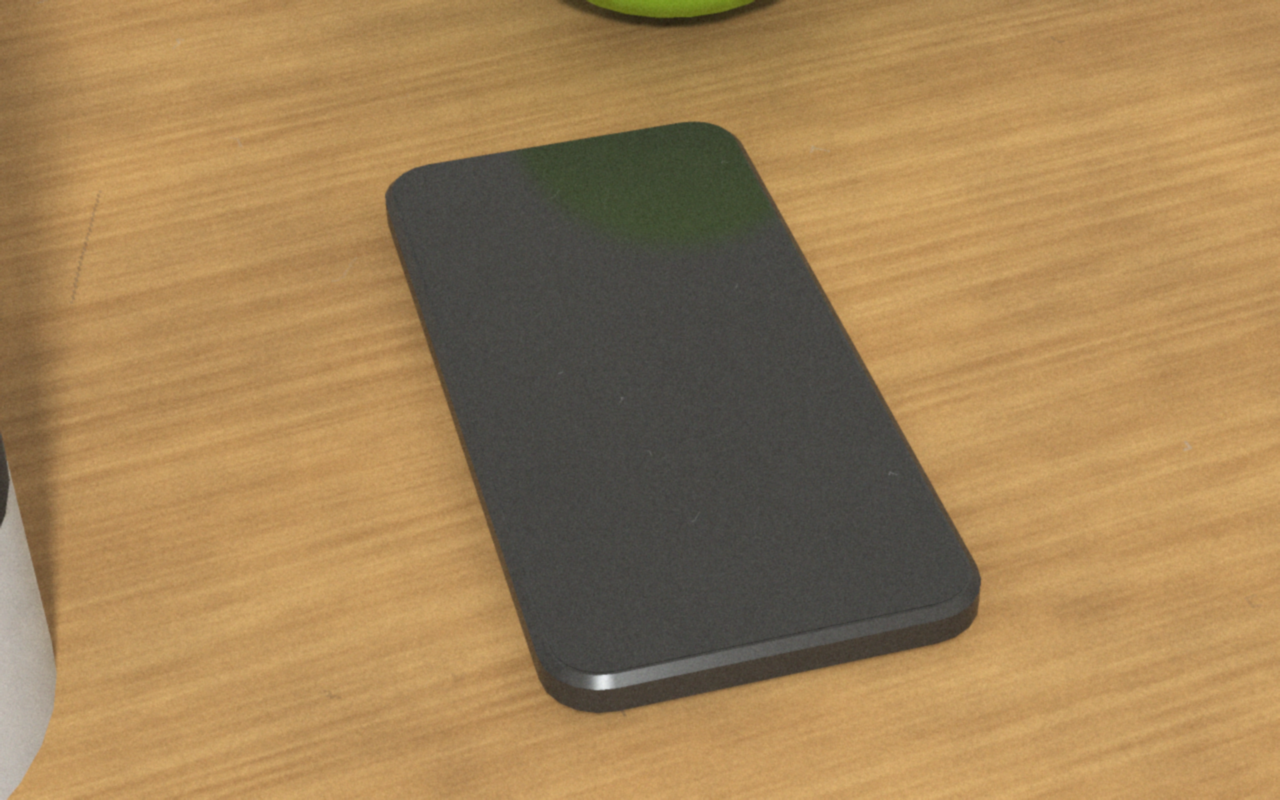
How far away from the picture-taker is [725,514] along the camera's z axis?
396 millimetres

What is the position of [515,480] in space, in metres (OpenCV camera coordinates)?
(-0.021, 0.013, 0.403)

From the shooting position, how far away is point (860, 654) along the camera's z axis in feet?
1.239

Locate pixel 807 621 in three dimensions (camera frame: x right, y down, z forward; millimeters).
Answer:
(26, 34, 376)

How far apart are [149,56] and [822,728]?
0.793ft

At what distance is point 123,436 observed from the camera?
428 millimetres

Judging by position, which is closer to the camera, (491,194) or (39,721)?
(39,721)

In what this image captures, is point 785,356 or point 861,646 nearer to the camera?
point 861,646

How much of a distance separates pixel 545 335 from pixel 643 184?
0.050 meters

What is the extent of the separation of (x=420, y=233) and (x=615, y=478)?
0.081m

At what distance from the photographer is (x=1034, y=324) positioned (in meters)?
0.446

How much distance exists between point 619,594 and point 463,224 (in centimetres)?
10.6

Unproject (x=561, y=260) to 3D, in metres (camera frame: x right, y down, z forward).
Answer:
(-0.014, -0.026, 0.452)

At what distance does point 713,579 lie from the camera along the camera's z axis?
15.11 inches

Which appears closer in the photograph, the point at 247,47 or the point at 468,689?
the point at 468,689

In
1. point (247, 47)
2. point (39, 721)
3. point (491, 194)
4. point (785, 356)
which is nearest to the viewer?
point (39, 721)

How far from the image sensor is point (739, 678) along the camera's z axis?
0.374m

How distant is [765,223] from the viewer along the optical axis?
0.459m

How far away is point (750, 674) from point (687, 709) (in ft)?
0.036

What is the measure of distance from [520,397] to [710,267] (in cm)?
5.0

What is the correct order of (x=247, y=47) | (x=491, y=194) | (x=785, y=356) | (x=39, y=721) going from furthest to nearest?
(x=247, y=47), (x=491, y=194), (x=785, y=356), (x=39, y=721)

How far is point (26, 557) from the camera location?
0.366 meters

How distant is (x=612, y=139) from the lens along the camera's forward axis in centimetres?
48.3
